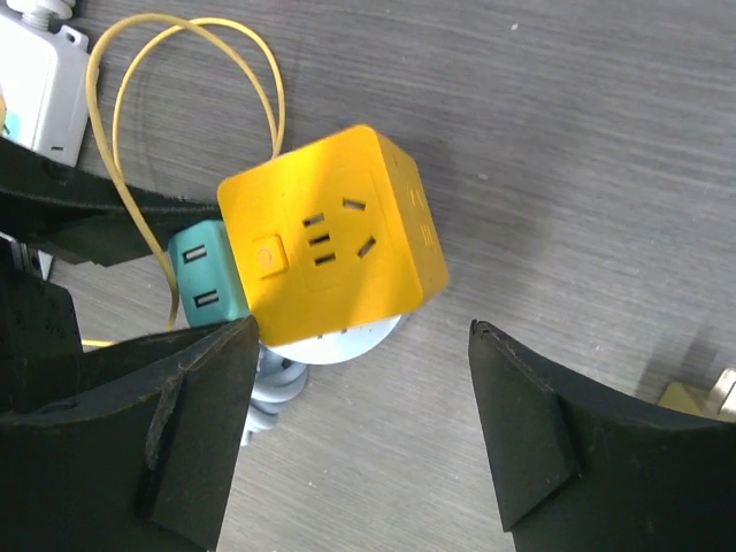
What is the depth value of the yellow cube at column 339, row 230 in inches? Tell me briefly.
I'd estimate 5.5 inches.
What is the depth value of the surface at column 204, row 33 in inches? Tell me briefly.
I'd estimate 8.9 inches.
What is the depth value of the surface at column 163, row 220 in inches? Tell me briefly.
I'd estimate 6.5 inches.
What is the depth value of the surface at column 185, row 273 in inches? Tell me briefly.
I'd estimate 6.9 inches.
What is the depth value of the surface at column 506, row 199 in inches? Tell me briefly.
I'd estimate 8.2 inches.
